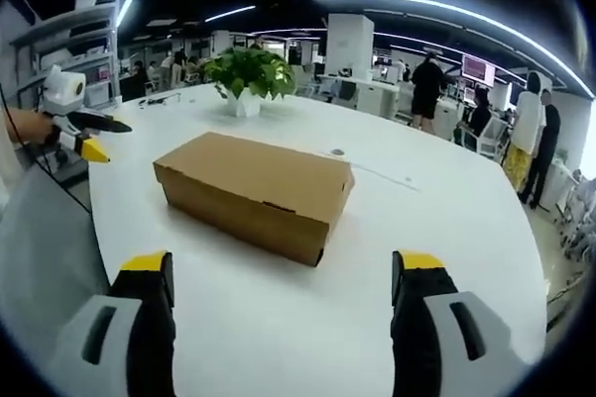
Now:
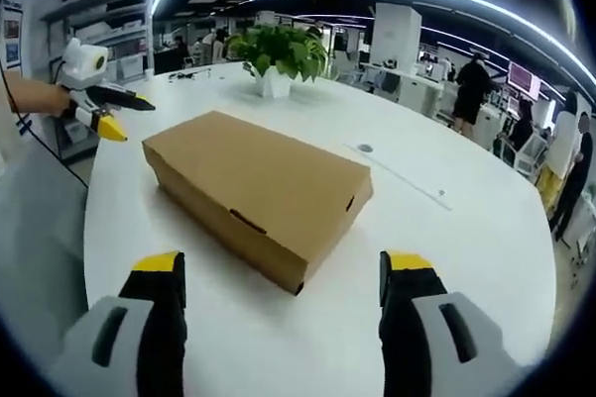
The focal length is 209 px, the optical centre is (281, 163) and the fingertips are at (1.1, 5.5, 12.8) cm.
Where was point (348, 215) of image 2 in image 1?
[343, 196]
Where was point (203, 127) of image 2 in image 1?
[204, 145]
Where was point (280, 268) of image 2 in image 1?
[302, 242]
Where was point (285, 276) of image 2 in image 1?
[304, 252]
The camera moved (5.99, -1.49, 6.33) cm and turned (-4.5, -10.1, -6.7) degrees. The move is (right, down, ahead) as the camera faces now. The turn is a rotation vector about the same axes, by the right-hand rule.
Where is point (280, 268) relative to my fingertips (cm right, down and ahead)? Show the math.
Same point in image 1: (302, 242)
Lens distortion: small
Without the rotation = (302, 242) rotated by (4.5, 10.1, 6.7) degrees = (331, 230)
Disparity in x = 331 - 280 = 51 px
Pixels from centre = 331 - 281 = 50 px
Depth = (focal length * move right - pixels from centre * move ahead) / disparity = (209 * 5.99 - 50 * 6.33) / 51 = (1251.91 - 316.5) / 51 = 935.41 / 51 = 18.3 cm
Right of the camera ~ -0.1 cm
Down from the camera ~ 10.1 cm
From the fingertips = (right, down, depth) - fingertips = (-0.1, 10.1, 18.3) - (1.1, 5.5, 12.8) = (-1.2, 4.6, 5.5) cm
If I closed now, would that point be between the fingertips? no
